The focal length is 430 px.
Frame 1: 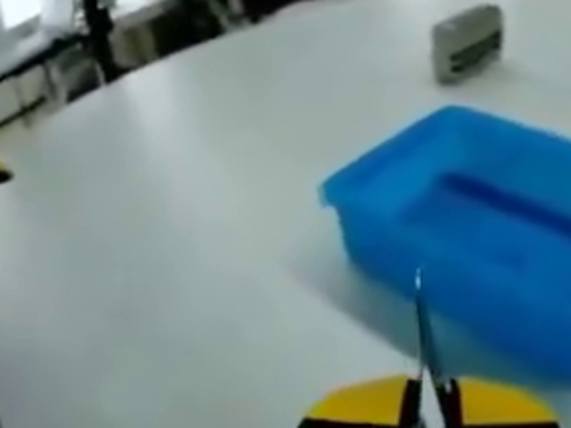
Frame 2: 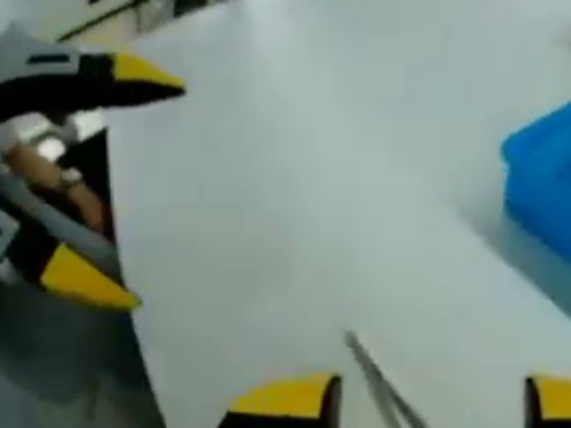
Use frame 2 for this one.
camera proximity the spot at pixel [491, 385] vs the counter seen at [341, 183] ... spot at pixel [491, 385]
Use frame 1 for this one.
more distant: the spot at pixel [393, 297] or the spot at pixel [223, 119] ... spot at pixel [223, 119]
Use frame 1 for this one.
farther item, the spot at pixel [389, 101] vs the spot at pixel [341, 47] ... spot at pixel [341, 47]
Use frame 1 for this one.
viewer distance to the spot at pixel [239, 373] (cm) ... 21
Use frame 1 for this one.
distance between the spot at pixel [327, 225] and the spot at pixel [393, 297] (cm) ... 8
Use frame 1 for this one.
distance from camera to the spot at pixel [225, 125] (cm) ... 44
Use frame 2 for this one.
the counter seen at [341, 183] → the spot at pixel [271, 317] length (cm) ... 12
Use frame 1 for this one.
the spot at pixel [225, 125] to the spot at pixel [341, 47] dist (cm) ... 26
